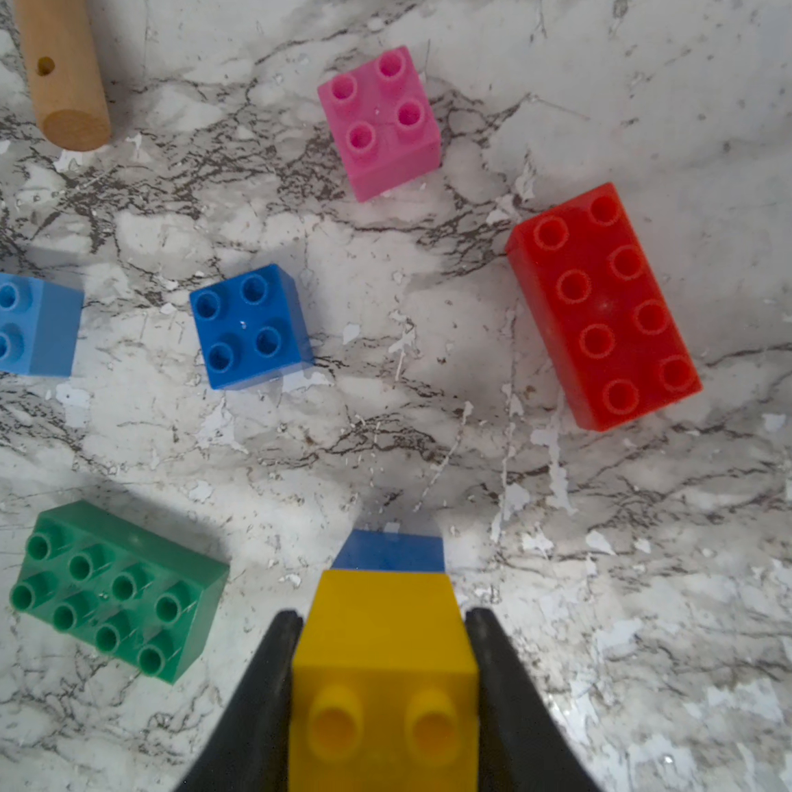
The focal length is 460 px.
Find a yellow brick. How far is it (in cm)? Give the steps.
Position in the image: (384, 710)
Edge pixels: (293, 680), (477, 684)
Size in pixels = √((477 − 293)² + (684 − 680)²) = 184 px
True size ≈ 3.0 cm
Depth = focal length × true size / size in pixels = 460 × 3.0 / 184 = 7.5 cm
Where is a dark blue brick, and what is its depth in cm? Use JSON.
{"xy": [246, 310], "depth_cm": 15.0}
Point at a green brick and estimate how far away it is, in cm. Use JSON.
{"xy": [118, 588], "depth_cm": 14.9}
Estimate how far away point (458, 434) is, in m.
0.159
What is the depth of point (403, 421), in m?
0.161
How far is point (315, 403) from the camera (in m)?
0.165
